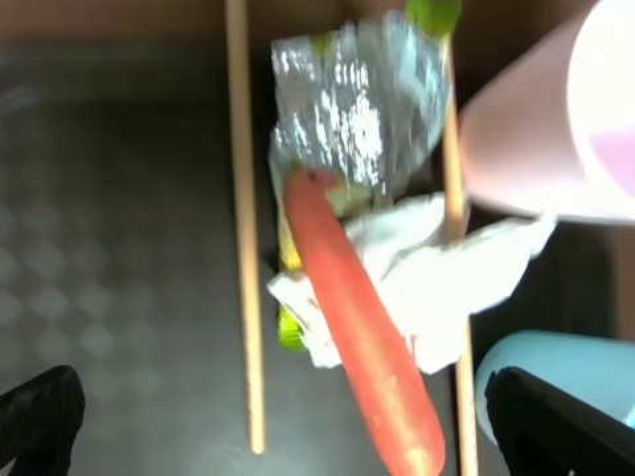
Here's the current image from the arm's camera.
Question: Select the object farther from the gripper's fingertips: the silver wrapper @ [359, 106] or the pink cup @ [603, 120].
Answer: pink cup

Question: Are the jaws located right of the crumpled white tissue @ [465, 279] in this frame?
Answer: Nope

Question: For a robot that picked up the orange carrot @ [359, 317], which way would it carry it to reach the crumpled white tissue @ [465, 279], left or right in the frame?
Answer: right

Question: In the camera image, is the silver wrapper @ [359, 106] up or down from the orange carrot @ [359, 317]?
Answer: up

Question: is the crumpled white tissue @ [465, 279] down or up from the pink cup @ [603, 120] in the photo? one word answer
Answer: down

